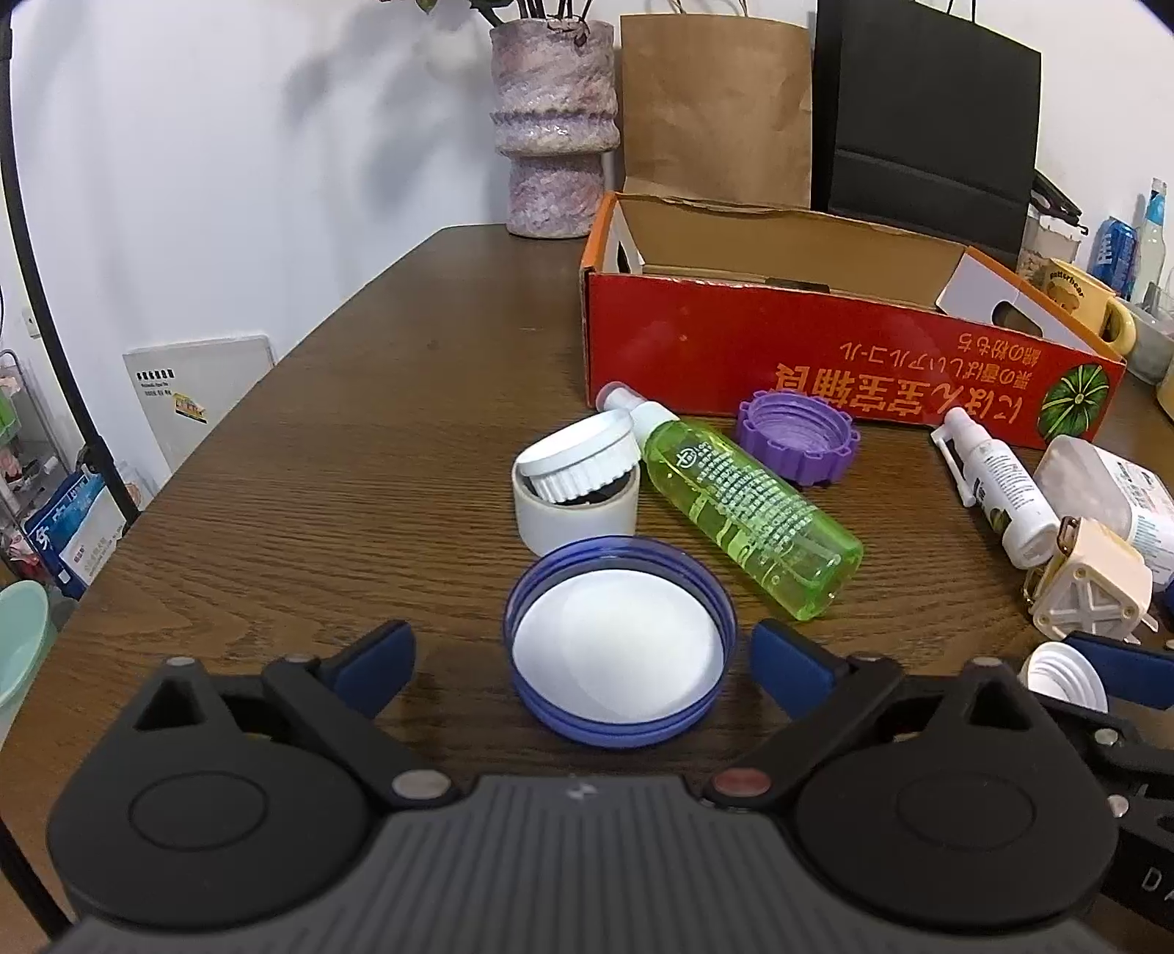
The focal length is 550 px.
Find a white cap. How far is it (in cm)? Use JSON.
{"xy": [580, 459], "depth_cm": 16.6}
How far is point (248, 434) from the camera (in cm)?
26.0
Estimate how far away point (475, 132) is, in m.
0.552
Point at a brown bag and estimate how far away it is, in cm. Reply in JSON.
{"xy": [715, 91], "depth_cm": 44.4}
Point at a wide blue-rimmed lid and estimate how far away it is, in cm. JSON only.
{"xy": [662, 617], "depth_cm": 15.9}
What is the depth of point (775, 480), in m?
0.175
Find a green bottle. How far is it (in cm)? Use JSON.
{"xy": [792, 548], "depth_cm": 15.6}
